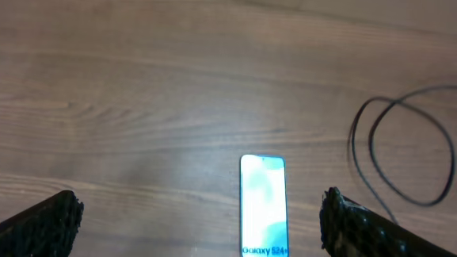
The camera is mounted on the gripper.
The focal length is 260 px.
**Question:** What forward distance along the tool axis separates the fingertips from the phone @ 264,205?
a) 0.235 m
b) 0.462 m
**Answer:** a

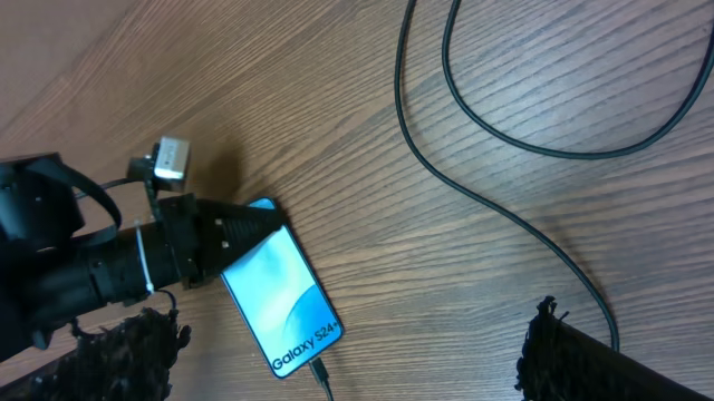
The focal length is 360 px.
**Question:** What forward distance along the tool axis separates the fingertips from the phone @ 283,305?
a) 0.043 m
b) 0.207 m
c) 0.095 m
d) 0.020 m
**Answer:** b

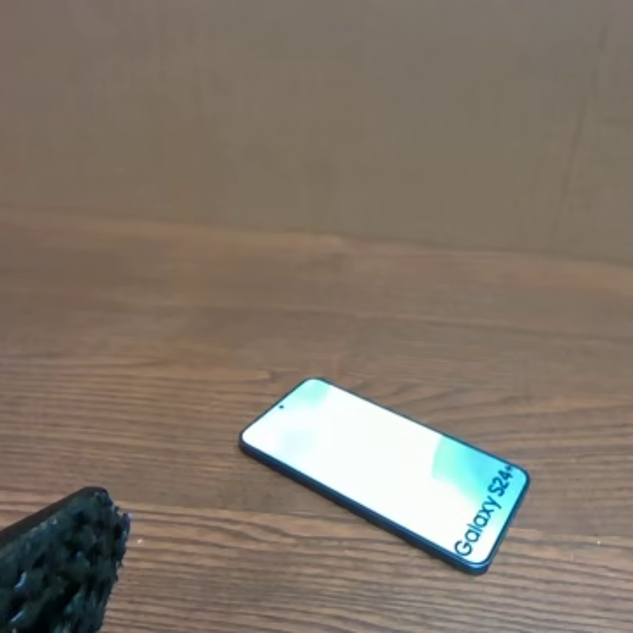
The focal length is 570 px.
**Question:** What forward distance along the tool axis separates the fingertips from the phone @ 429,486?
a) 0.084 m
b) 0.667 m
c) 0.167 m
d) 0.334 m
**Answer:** c

